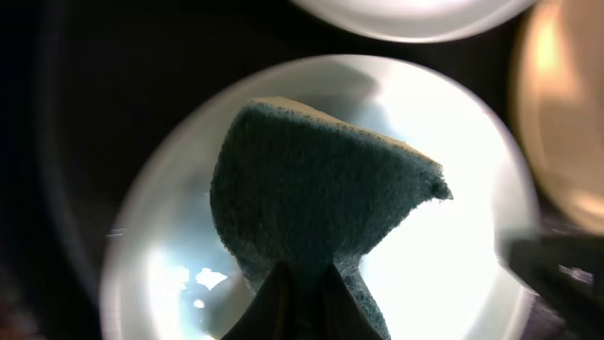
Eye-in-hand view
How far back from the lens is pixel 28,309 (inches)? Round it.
4 in
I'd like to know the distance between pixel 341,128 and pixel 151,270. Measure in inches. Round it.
4 in
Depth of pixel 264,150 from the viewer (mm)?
83 mm
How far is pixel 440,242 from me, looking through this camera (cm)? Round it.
15 cm
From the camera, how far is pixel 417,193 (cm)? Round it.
9 cm
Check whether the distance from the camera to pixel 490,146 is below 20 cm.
yes
